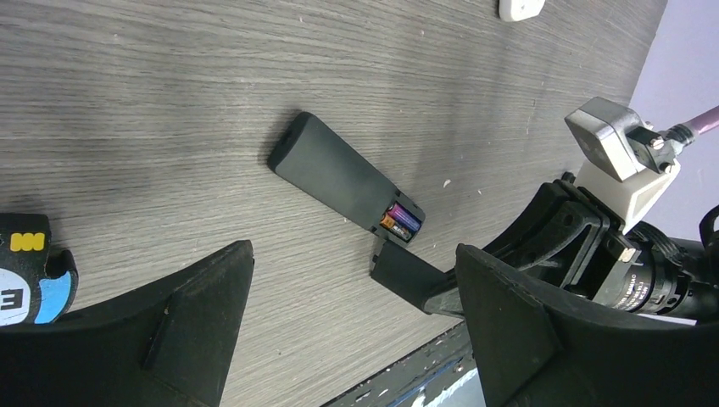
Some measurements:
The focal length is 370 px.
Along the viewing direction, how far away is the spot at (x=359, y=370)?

roughly 336 mm

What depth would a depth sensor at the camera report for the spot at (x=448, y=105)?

roughly 291 mm

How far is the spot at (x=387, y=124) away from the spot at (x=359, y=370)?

roughly 225 mm

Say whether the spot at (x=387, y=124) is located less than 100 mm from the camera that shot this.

no

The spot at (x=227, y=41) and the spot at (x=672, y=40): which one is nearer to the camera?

the spot at (x=227, y=41)

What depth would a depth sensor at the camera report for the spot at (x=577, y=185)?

roughly 252 mm

